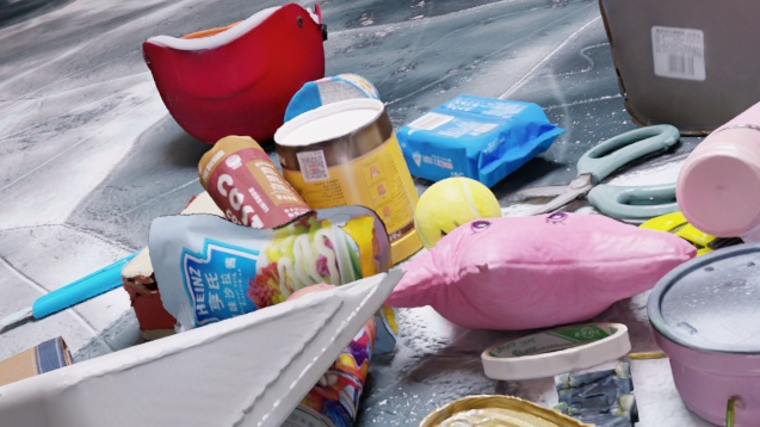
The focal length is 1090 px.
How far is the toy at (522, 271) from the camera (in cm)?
69.1
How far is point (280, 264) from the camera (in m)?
0.76
